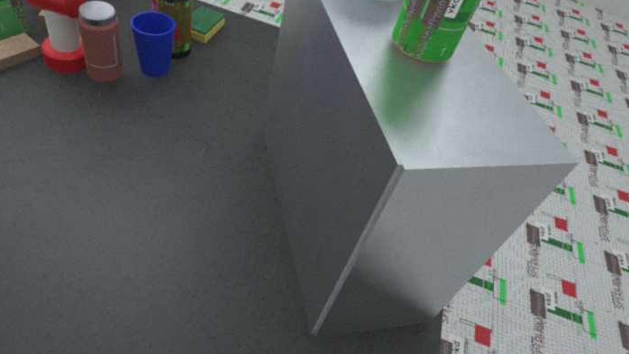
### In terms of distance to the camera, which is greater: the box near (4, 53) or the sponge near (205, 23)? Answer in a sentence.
The sponge, it's more distant.

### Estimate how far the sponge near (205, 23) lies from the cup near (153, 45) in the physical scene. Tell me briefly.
About 20.1cm apart.

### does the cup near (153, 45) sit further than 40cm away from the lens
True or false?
true

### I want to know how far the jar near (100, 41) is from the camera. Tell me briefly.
76.1cm, roughly.

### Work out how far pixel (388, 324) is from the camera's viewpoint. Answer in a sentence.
The depth is 62.5cm.

